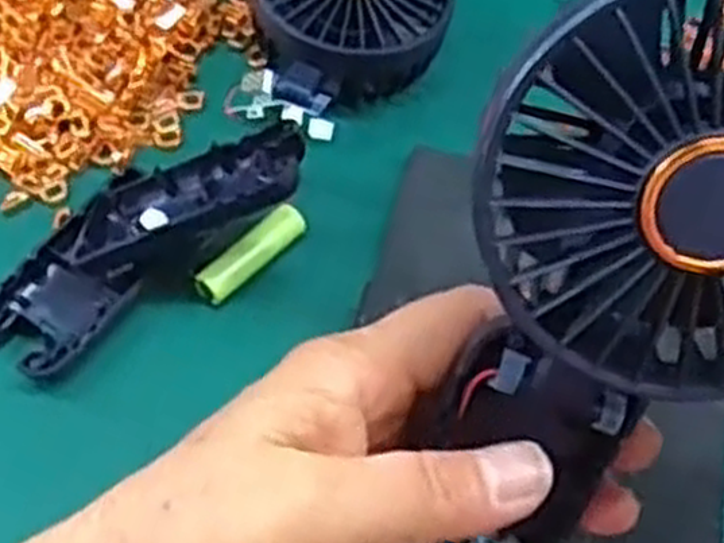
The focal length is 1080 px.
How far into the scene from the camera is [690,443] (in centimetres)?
37.4

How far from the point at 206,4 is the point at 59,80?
82 millimetres

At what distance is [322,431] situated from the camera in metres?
0.240

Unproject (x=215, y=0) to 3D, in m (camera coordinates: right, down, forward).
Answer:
(-0.069, -0.128, 0.501)

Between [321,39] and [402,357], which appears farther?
[321,39]

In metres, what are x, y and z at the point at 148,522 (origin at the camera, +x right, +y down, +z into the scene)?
(-0.045, 0.053, 0.227)

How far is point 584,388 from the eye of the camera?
0.813 feet

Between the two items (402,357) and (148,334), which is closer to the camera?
(402,357)

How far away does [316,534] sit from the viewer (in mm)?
220

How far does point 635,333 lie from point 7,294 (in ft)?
0.871

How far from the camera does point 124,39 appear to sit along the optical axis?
0.476 m

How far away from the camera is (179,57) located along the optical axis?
48.1 cm

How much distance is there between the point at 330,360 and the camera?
24.6cm

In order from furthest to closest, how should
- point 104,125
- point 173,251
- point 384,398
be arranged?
point 104,125, point 173,251, point 384,398

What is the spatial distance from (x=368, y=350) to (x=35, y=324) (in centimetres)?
20.0

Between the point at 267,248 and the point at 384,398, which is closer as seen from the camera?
the point at 384,398

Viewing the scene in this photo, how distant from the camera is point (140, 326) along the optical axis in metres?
0.418

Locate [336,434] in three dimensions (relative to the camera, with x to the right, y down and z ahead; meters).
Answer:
(-0.006, 0.036, 0.242)

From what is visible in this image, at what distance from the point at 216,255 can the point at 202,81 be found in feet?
0.325

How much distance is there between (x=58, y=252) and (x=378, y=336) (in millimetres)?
201

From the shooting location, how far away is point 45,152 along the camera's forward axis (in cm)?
44.7

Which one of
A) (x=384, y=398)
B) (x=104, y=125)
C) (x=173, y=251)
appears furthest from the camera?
(x=104, y=125)

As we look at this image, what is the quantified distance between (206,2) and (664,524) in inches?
11.97
